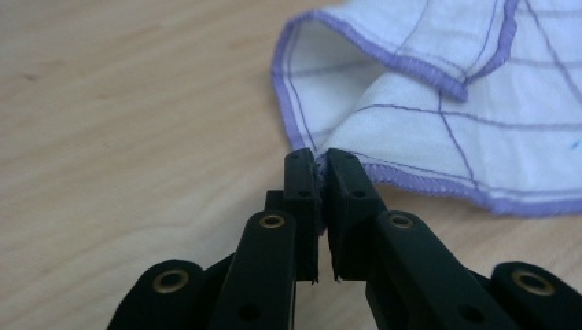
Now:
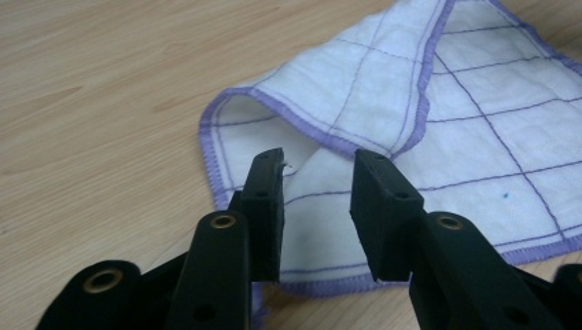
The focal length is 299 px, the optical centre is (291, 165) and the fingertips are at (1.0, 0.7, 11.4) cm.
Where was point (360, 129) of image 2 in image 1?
[433, 48]
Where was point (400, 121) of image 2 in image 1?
[479, 41]
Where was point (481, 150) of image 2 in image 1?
[554, 97]
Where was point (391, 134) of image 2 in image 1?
[469, 54]
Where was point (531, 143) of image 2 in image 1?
out of view
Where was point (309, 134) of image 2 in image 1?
[374, 54]
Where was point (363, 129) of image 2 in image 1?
[436, 48]
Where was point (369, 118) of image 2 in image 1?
[444, 38]
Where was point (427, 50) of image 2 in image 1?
out of view
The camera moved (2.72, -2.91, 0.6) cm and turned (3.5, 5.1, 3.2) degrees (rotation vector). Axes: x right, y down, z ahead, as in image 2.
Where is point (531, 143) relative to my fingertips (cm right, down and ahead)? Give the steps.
Match in image 1: out of view, so can't triangulate
Depth: about 18.4 cm
Right of the camera: about 15.0 cm
Down from the camera: about -1.3 cm
Offset = (right, down, depth) - fingertips = (15.0, -1.3, 18.4) - (1.0, 0.7, 11.4) = (14.0, -2.0, 7.0) cm
Between the fingers? no
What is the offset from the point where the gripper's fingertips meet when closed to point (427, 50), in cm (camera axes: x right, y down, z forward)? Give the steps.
Match in image 1: out of view, so can't triangulate
Depth: about 20.8 cm
Right of the camera: about 9.6 cm
Down from the camera: about -8.1 cm
Offset = (right, down, depth) - fingertips = (9.6, -8.1, 20.8) - (1.0, 0.7, 11.4) = (8.6, -8.8, 9.4) cm
Between the fingers? no
